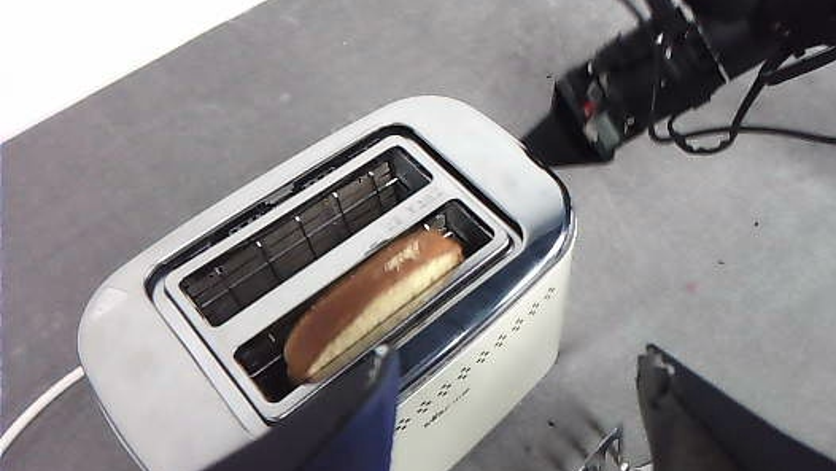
Operator: sideways offset the toaster at <145, 352> vs gripper
(a) right by 18cm (b) left by 18cm
Robot: b
Operator: What advance is still needed to bring the fingertips level with the toaster at <145, 352>?
(a) 41cm (b) 19cm (c) 9cm (d) 86cm
Robot: b
